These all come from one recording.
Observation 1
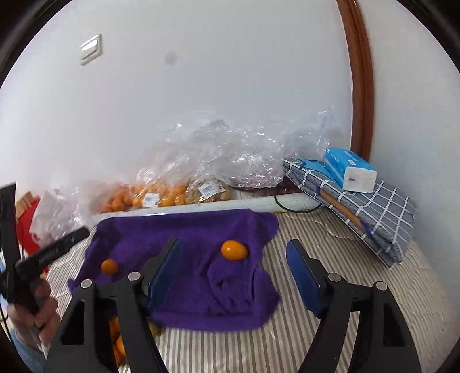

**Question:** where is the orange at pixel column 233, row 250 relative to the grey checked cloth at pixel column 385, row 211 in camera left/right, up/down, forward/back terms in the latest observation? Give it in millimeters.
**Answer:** Left: 316 mm; down: 50 mm; back: 4 mm

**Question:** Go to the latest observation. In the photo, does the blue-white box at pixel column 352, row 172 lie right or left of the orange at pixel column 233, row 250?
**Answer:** Right

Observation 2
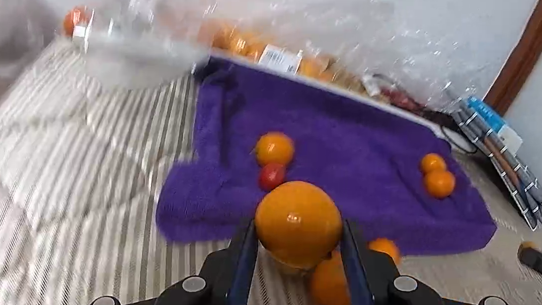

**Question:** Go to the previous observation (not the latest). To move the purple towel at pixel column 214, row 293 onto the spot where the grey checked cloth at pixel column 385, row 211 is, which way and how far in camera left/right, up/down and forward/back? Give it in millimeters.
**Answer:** Right: 343 mm; up: 104 mm; forward: 44 mm

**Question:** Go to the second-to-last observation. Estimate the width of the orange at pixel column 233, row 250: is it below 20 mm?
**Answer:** Nope

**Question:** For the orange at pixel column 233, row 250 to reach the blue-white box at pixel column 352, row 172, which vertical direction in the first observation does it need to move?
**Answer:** Up

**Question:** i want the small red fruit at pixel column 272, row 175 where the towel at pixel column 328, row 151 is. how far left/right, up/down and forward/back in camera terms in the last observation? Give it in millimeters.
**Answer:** Right: 54 mm; up: 18 mm; forward: 89 mm

